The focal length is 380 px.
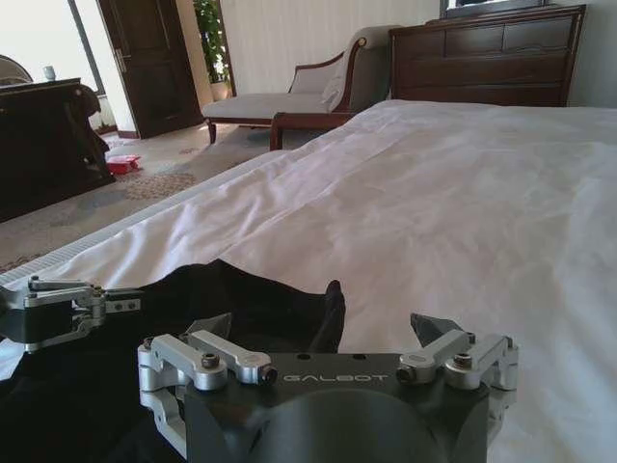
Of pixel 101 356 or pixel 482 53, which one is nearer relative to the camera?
pixel 101 356

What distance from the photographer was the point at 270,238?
0.553m

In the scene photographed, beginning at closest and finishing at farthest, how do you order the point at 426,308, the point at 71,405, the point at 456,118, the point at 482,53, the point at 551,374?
the point at 71,405, the point at 551,374, the point at 426,308, the point at 456,118, the point at 482,53

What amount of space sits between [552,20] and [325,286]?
2.555 metres

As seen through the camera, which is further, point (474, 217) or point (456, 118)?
point (456, 118)

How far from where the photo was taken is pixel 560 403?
0.292 metres

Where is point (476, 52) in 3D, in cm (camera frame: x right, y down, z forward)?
(112.5, -117.8, 242.9)

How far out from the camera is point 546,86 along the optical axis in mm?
2291

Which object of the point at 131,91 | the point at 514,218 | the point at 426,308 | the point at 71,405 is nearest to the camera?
the point at 71,405

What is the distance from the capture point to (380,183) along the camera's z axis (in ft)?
2.328

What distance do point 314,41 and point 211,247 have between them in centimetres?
352.1

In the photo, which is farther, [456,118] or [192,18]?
[192,18]

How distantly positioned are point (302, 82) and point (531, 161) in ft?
10.722

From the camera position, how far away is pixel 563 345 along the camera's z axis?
1.108 ft

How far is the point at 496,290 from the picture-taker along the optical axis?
411 millimetres

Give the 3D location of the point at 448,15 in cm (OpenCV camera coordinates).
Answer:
(109.1, -163.6, 280.5)

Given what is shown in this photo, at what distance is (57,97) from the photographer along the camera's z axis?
264.8 cm

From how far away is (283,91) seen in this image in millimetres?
4000

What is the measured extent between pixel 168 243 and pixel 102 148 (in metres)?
3.113

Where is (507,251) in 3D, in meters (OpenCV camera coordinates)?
(0.255, 0.022, 0.469)

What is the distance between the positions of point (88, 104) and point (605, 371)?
3.460 meters

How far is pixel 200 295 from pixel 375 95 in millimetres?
3042

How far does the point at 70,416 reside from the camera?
267mm
